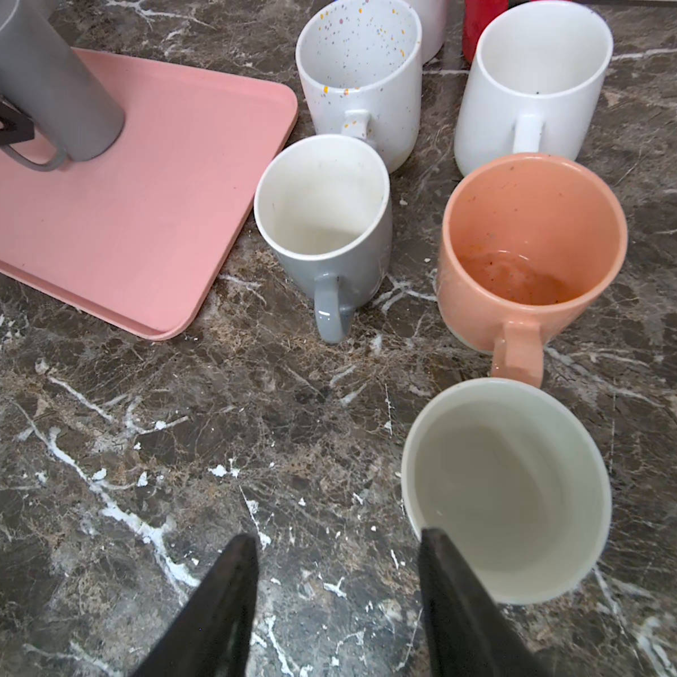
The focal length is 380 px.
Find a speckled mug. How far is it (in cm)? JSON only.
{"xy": [359, 43], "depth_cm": 30.3}
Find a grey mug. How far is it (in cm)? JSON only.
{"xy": [322, 205], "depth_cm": 27.0}
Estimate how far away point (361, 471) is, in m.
0.264
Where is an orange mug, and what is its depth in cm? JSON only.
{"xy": [536, 233], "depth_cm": 24.5}
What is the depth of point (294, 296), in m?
0.319
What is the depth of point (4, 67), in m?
0.325
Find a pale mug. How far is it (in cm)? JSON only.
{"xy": [544, 50], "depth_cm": 26.0}
